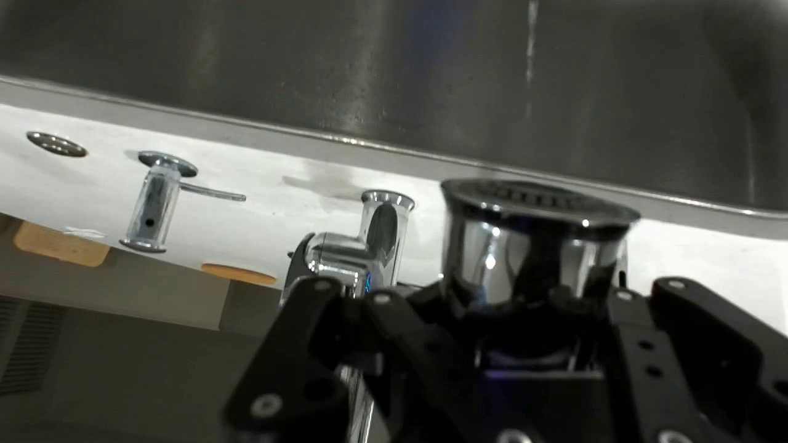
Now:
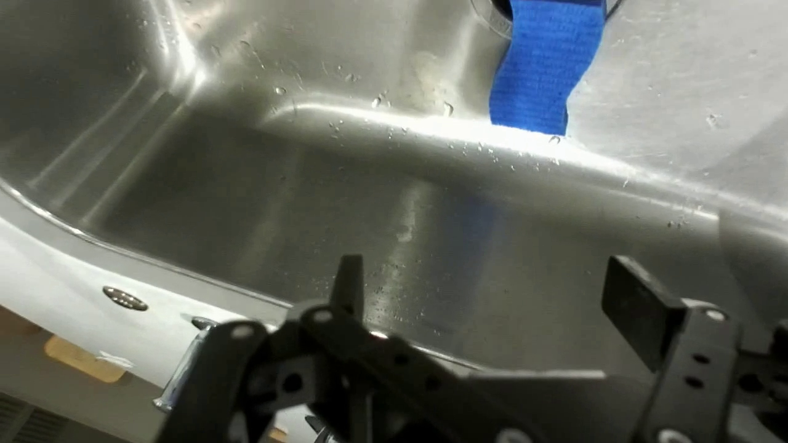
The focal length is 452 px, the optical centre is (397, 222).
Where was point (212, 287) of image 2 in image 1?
[148, 111]
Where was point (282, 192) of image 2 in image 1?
out of view
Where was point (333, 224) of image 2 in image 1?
[271, 25]
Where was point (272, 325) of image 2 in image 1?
[224, 144]
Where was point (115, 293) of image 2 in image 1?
[43, 138]
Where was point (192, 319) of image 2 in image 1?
[138, 155]
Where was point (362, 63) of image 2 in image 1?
out of view
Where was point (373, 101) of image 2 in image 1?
out of view
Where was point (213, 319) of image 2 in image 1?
[161, 150]
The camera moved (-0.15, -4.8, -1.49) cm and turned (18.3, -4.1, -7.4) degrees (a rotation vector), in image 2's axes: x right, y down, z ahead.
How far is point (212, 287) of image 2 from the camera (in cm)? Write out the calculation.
Same point in image 1: (148, 111)
Lens distortion: small
Corrected for the turn = (148, 111) rotated by (-18.3, 4.1, 7.4) degrees = (203, 232)
Disparity in y = 232 - 287 = -55 px
Pixels from centre = 232 - 222 = 10 px
Depth = (focal length * move down - pixels from centre * move ahead) / disparity = (452 * (-4.8) - 10 * (-1.49)) / (-55) = (-2169.6 - (-14.9)) / (-55) = -2154.7 / (-55) = 39.2 cm
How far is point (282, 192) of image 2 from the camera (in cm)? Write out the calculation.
Same point in image 1: out of view, so can't triangulate
Depth ≈ 42.9 cm
